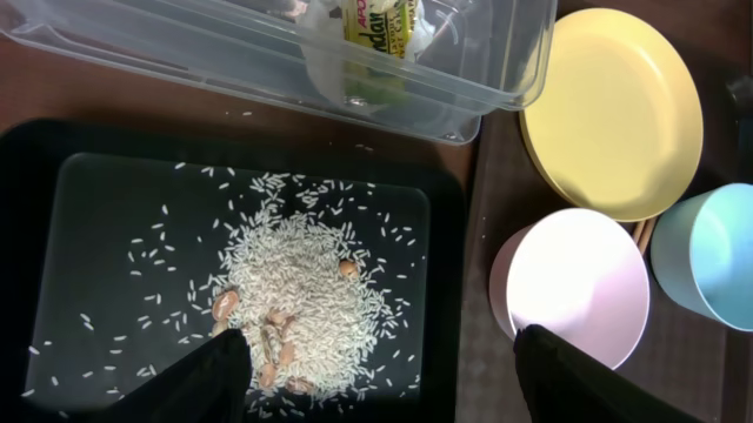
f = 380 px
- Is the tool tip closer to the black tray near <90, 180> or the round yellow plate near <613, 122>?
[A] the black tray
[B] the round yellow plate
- A
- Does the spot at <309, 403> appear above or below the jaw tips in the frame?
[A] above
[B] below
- B
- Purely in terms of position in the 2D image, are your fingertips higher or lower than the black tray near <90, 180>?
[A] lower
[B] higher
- A
